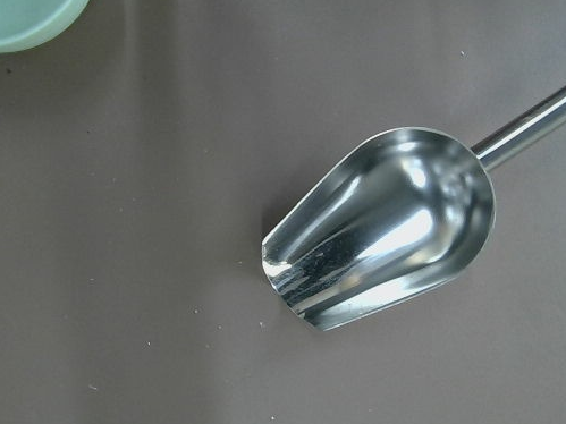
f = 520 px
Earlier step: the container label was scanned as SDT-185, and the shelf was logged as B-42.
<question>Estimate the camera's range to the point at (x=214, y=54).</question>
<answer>~347 mm</answer>
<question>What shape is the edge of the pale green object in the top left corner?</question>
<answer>Curved, like part of a circle</answer>
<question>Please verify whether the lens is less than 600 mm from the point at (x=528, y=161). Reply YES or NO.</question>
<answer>YES</answer>
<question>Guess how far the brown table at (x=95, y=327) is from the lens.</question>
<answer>~345 mm</answer>
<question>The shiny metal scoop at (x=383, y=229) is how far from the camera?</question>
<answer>~322 mm</answer>
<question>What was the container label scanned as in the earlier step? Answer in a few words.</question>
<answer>SDT-185</answer>
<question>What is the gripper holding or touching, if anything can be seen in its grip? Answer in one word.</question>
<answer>Nothing</answer>
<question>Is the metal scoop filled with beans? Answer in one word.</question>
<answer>No</answer>
